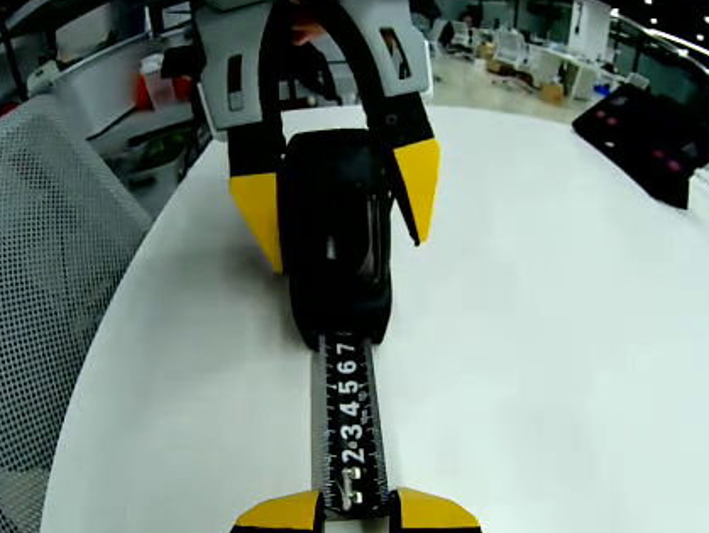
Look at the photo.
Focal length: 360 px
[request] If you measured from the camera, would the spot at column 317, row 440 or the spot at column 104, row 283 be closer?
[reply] The spot at column 317, row 440.
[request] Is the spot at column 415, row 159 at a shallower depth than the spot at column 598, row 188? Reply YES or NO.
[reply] YES.
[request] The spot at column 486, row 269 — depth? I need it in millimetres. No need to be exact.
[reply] 212 mm.
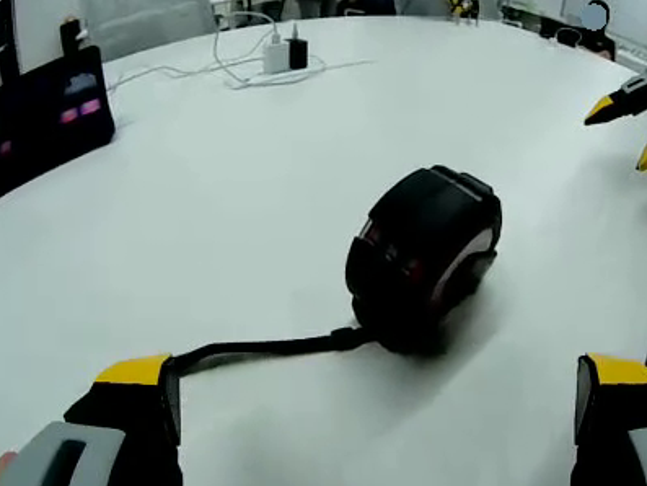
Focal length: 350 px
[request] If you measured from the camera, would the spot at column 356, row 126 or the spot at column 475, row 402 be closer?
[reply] The spot at column 475, row 402.
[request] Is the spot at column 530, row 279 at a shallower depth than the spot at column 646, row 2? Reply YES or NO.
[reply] YES.
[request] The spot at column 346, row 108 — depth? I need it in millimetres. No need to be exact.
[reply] 438 mm.
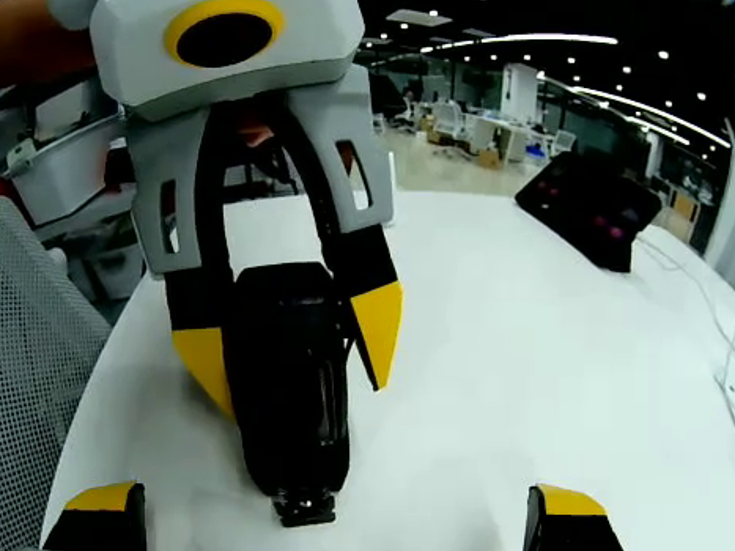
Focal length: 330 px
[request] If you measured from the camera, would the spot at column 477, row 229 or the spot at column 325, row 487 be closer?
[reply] The spot at column 325, row 487.
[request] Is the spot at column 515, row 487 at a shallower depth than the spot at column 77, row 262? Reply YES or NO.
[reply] YES.
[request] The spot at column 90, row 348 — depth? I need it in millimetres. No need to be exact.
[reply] 202 mm.
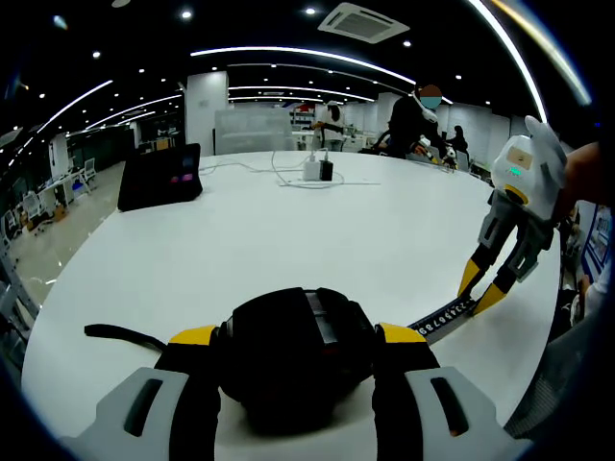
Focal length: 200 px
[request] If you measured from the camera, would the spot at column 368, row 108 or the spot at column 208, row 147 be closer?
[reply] The spot at column 208, row 147.
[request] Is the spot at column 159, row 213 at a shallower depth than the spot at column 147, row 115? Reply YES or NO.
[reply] YES.
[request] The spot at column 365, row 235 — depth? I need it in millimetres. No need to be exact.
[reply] 314 mm.
